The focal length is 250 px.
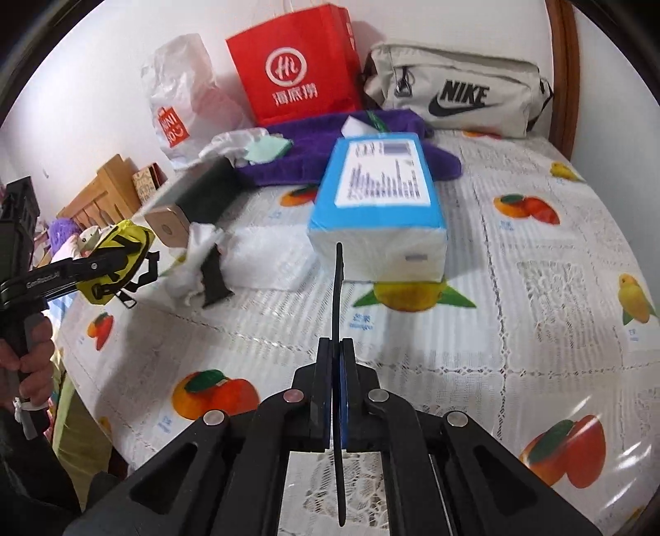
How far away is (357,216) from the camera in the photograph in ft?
0.510

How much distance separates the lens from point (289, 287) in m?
0.205

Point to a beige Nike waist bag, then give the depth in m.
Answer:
(454,95), 0.313 m

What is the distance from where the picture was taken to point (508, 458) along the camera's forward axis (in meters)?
0.041

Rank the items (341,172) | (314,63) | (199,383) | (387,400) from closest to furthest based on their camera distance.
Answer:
(387,400) → (199,383) → (341,172) → (314,63)

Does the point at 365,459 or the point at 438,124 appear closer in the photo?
the point at 365,459

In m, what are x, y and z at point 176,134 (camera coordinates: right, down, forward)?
(-0.355, -0.325, 0.415)

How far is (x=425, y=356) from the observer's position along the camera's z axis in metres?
0.145

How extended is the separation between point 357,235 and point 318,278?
0.205ft

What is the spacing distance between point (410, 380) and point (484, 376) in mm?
47

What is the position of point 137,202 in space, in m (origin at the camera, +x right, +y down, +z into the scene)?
(-0.832, -0.329, 0.790)

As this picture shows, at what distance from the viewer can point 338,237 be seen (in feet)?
0.523

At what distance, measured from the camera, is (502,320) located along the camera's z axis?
0.479 ft

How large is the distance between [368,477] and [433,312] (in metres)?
0.113

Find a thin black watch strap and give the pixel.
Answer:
(336,313)

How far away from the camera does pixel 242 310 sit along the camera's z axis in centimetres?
19.9

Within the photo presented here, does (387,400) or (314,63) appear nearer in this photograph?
(387,400)

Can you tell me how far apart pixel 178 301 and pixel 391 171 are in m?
0.233

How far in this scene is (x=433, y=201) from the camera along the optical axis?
152 mm
